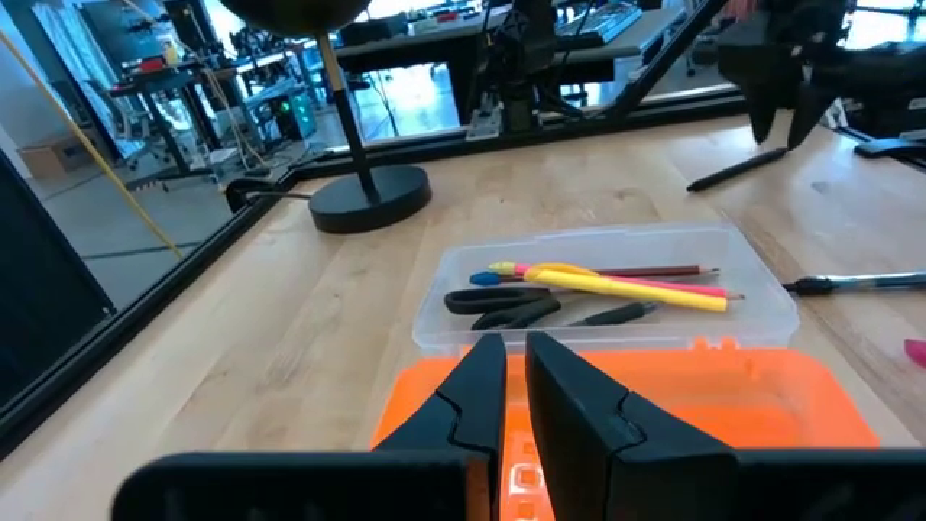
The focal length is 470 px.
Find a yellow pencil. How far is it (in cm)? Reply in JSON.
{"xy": [586, 282], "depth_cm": 33.1}
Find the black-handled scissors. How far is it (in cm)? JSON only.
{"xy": [515, 306], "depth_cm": 33.3}
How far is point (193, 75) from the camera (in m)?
3.567
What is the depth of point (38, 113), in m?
3.823
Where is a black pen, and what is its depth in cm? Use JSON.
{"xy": [770, 157], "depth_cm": 49.4}
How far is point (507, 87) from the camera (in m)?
0.667
